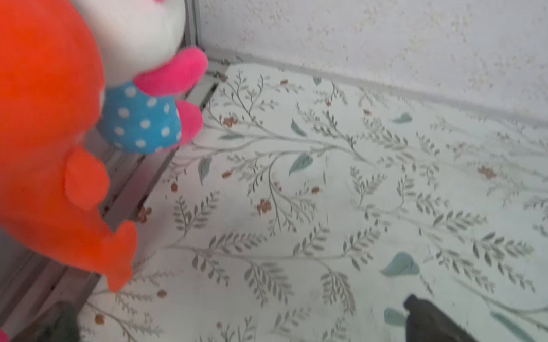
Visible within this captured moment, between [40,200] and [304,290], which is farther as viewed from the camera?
[304,290]

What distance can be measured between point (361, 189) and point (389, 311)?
97mm

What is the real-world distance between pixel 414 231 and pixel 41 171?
272 millimetres

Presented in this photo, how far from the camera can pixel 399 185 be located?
328 millimetres

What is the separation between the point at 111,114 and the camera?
0.250 m

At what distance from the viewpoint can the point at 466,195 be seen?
1.064ft

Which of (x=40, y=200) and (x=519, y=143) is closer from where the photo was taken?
(x=40, y=200)

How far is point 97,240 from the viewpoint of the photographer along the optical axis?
22.5 cm

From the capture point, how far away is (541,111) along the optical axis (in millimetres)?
404

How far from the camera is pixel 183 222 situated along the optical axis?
11.63 inches

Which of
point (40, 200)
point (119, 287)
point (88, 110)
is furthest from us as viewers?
point (119, 287)

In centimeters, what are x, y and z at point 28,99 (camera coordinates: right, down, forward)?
(-10.4, -2.9, 13.7)

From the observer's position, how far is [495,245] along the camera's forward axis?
0.297 meters

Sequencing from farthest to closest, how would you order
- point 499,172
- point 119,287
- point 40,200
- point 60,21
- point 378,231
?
point 499,172 > point 378,231 > point 119,287 > point 40,200 > point 60,21

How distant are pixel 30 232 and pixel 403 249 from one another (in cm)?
26.3

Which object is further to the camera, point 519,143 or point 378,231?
point 519,143

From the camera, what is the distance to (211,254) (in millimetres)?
280

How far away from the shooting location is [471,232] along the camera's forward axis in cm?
30.3

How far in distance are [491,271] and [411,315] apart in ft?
0.740

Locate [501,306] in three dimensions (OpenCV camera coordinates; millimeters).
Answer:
(159, 87, 270)

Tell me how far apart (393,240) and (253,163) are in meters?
0.136

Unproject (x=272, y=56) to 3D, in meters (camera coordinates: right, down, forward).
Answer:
(-0.004, -0.150, 0.463)

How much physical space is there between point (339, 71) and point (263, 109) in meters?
0.134
